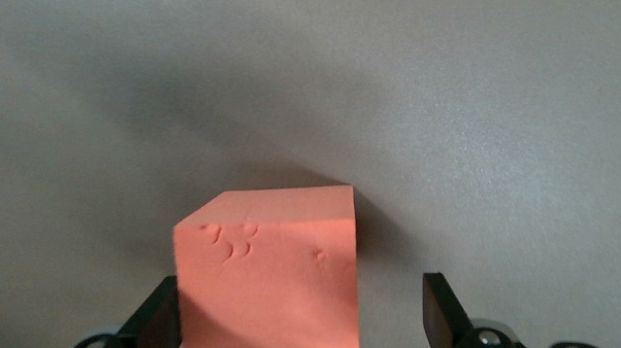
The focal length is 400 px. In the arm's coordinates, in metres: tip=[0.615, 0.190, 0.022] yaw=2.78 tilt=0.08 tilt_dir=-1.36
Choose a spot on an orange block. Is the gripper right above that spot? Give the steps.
Orange block: pixel (270, 286)
Spot straight below the gripper: (306, 279)
Gap right in the picture: about -0.008 m
Gap up in the picture: about 0.013 m
Picture right, in the arm's axes = (cos(yaw), sin(yaw)) = (cos(2.78), sin(2.78)) = (-0.935, 0.354)
Picture up, in the arm's axes = (-sin(yaw), cos(yaw)) = (-0.354, -0.935)
Move = gap right * picture right + gap up * picture up = -0.008 * (-0.935, 0.354) + 0.013 * (-0.354, -0.935) = (0.003, -0.015) m
Target = tip + move = (0.615, 0.190) + (0.003, -0.015) = (0.618, 0.175) m
Distance to move = sqrt(0.003^2 + (-0.015)^2) = 0.015 m
Lined up (within 0.02 m)? 0.015 < 0.02, so yes
